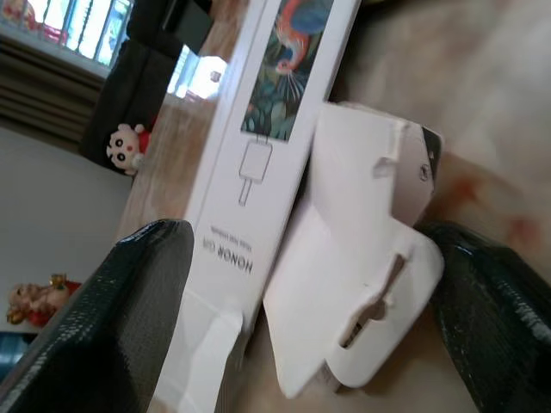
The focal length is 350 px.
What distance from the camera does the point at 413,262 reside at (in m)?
0.08

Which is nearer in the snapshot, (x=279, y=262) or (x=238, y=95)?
(x=279, y=262)

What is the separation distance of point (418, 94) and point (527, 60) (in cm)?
3.7

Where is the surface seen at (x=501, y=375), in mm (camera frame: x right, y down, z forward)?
(42, 32, 65)

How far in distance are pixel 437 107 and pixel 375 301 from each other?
0.255 ft

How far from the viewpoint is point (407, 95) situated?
0.451 feet

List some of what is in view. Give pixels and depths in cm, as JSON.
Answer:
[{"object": "small white plastic insert", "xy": [362, 285], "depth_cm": 9.2}]

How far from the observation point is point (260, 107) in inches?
6.98

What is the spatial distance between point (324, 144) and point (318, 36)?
5.6 centimetres

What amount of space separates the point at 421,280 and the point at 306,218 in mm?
65

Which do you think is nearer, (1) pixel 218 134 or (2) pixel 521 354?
(2) pixel 521 354

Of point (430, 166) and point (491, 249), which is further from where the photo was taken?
point (430, 166)

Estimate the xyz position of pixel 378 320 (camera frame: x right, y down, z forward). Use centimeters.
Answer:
(2.5, 2.8, 8.5)

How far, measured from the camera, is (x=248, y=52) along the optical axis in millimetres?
192

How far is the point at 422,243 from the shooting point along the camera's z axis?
0.272ft

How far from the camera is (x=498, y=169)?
99mm

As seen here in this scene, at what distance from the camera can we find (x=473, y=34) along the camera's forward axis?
11.7 cm

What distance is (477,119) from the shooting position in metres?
0.11
